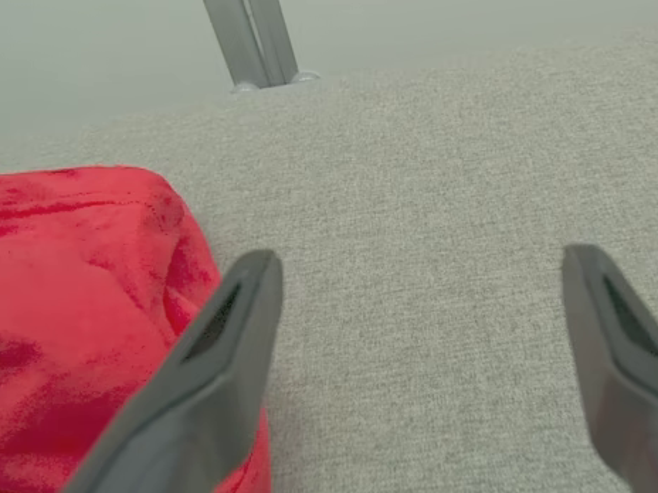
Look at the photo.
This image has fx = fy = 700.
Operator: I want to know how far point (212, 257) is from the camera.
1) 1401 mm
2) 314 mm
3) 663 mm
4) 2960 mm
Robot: 2)
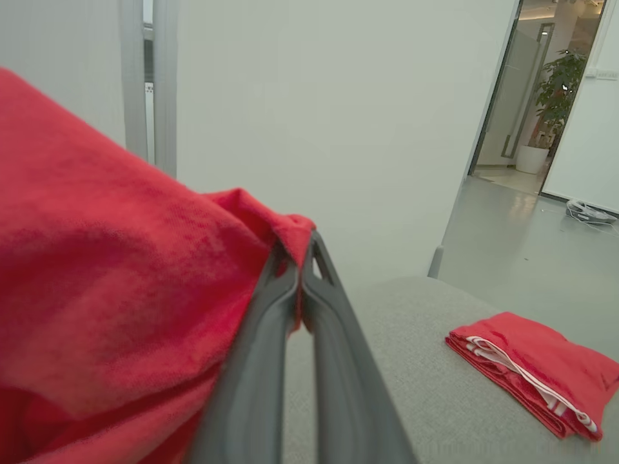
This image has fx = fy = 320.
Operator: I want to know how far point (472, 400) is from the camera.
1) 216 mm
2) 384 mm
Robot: 2)
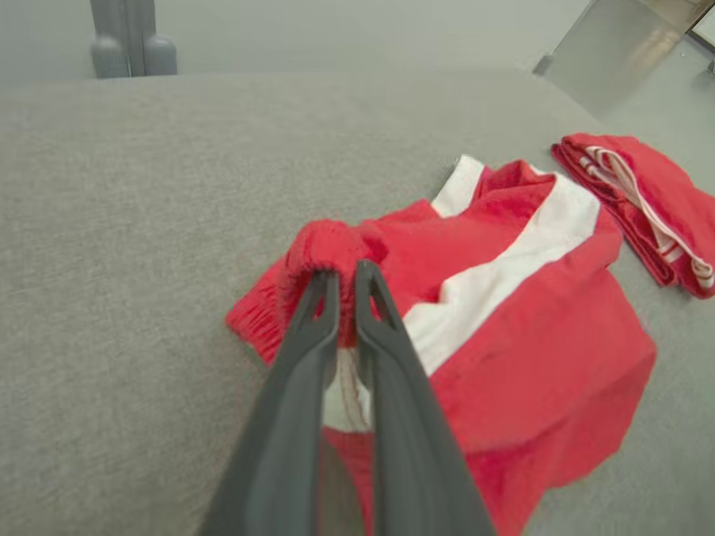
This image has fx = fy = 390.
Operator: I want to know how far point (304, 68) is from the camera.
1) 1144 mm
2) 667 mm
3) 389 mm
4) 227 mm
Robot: 2)
